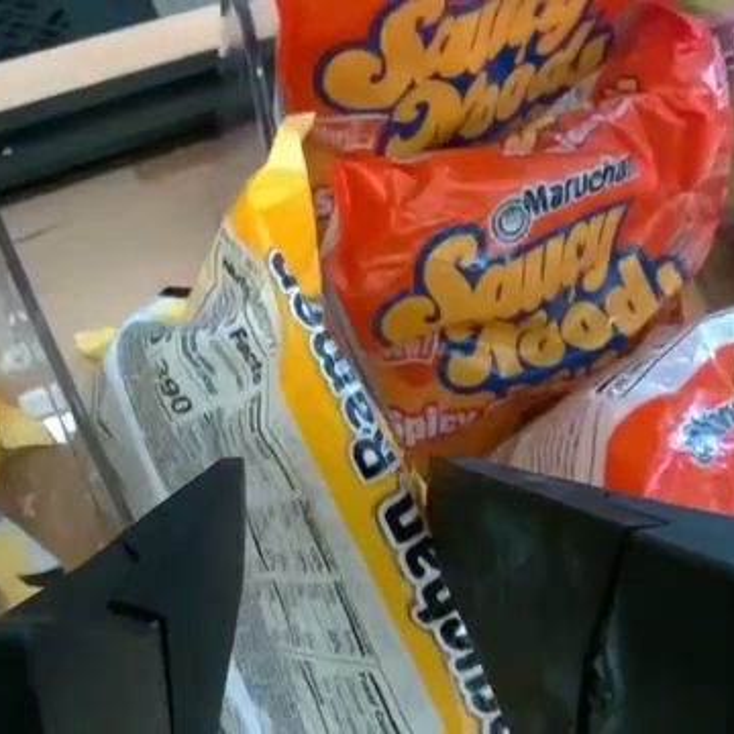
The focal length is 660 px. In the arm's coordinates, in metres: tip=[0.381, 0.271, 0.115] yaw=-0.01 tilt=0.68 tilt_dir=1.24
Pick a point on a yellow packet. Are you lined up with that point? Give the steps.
Yellow packet: pixel (310, 469)
Going straight down, the gripper lands at: (336, 488)
Offset right in the picture ~ -0.004 m
Offset up in the picture ~ 0.003 m
Picture right, in the arm's axes = (cos(yaw), sin(yaw)) = (cos(-0.01), sin(-0.01)) = (1.000, -0.010)
Picture up, in the arm's axes = (-sin(yaw), cos(yaw)) = (0.010, 1.000)
Move = offset right * picture right + offset up * picture up = -0.004 * (1.000, -0.010) + 0.003 * (0.010, 1.000) = (-0.004, 0.003) m
Goal = tip + move = (0.381, 0.271) + (-0.004, 0.003) = (0.377, 0.274) m
Distance to move = sqrt((-0.004)**2 + 0.003**2) = 0.005 m
Lined up (within 0.02 m)? 0.005 < 0.02, so yes
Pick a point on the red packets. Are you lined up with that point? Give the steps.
Red packets: pixel (537, 306)
Going straight down, the gripper lands at: (336, 488)
Offset right in the picture ~ 0.068 m
Offset up in the picture ~ 0.053 m
Picture right, in the arm's axes = (cos(yaw), sin(yaw)) = (cos(-0.01), sin(-0.01)) = (1.000, -0.010)
Picture up, in the arm's axes = (-sin(yaw), cos(yaw)) = (0.010, 1.000)
Move = offset right * picture right + offset up * picture up = 0.068 * (1.000, -0.010) + 0.053 * (0.010, 1.000) = (0.069, 0.052) m
Goal = tip + move = (0.381, 0.271) + (0.069, 0.052) = (0.450, 0.323) m
Distance to move = sqrt(0.069**2 + 0.052**2) = 0.086 m
Lined up (within 0.02 m)? 0.086 >= 0.02, so no
